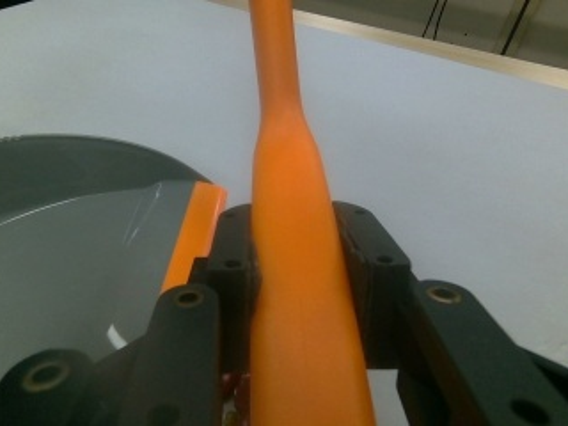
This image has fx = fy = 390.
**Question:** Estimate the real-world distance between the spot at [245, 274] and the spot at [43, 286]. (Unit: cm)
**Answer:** Best guess: 12.3 centimeters.

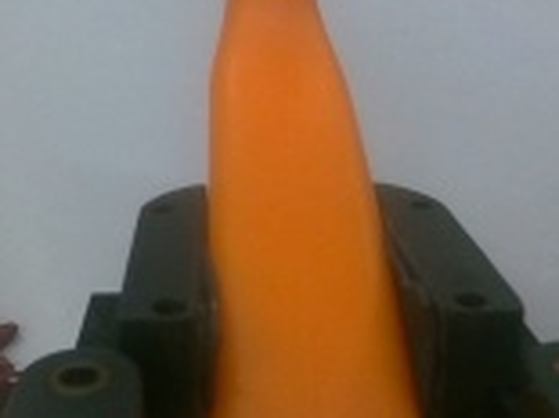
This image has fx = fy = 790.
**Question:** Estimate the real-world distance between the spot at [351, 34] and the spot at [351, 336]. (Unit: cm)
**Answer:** Best guess: 21.6 centimeters.

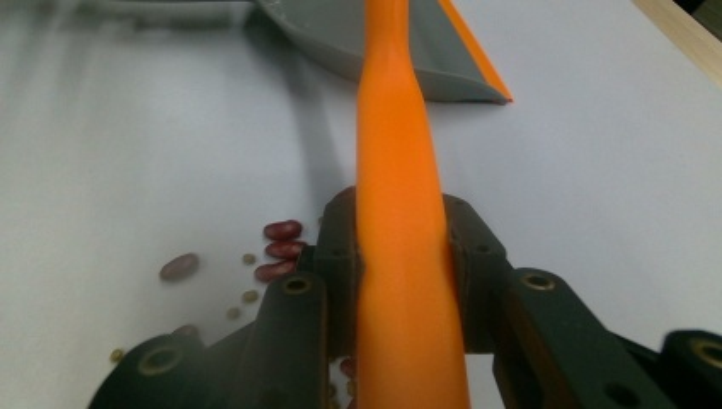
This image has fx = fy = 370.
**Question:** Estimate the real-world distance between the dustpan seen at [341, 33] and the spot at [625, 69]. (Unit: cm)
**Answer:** Best guess: 20.5 centimeters.

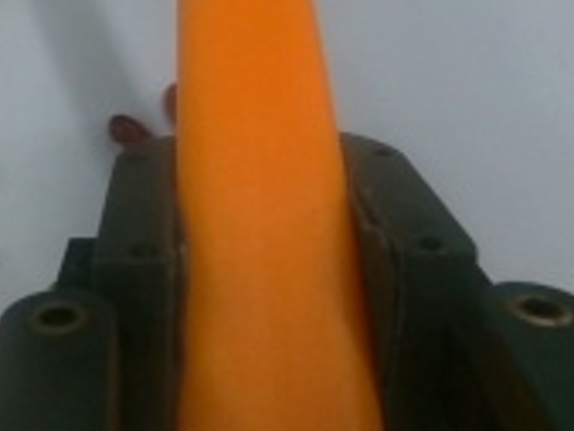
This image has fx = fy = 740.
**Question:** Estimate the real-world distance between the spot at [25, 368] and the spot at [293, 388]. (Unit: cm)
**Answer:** Best guess: 2.7 centimeters.

